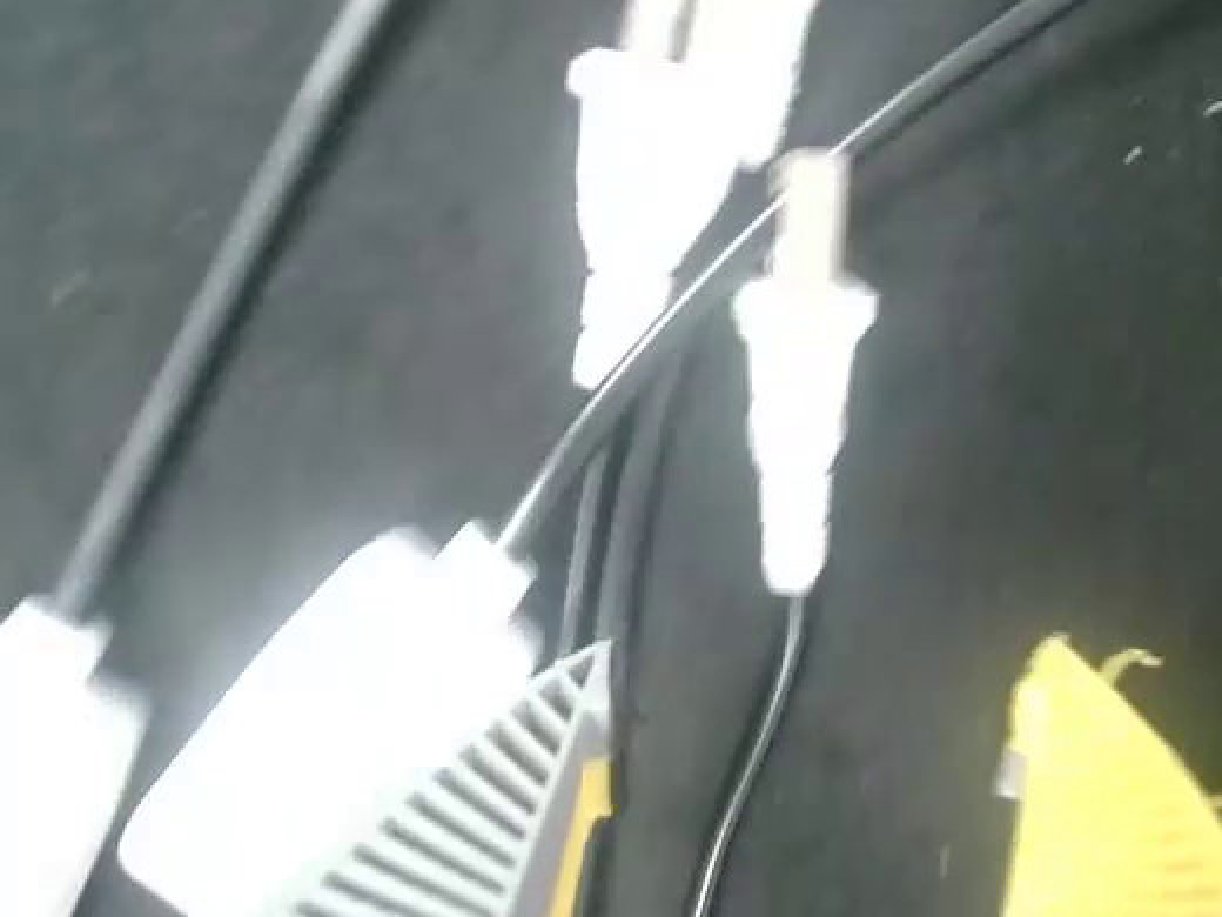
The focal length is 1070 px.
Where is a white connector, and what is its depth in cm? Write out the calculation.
Location: (807, 316)
Endpoints: (761, 518), (836, 156)
Size in pixels = sqrt((836 - 761)^2 + (518 - 156)^2) = 370 px
True size: about 4.7 cm
Distance from the camera = focal length * true size / size in pixels = 1070 * 4.7 / 370 = 13.6 cm
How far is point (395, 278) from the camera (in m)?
0.14
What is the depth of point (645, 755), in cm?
14.9
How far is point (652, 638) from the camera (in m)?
0.15
